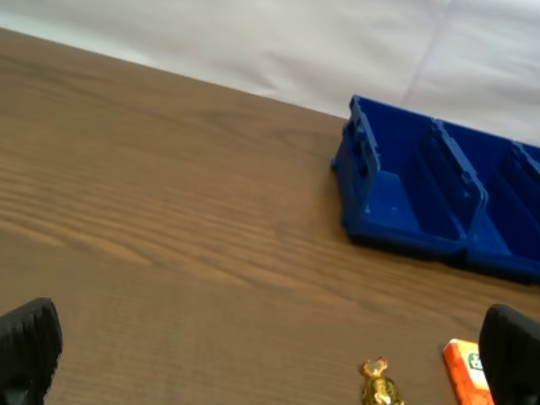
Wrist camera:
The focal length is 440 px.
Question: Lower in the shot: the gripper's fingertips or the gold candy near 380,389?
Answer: the gold candy near 380,389

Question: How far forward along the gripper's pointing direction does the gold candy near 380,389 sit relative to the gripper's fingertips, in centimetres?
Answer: 11.1

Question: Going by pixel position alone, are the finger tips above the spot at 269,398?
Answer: yes

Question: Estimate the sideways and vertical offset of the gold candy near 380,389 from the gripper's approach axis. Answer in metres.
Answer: 0.066 right; 0.165 down

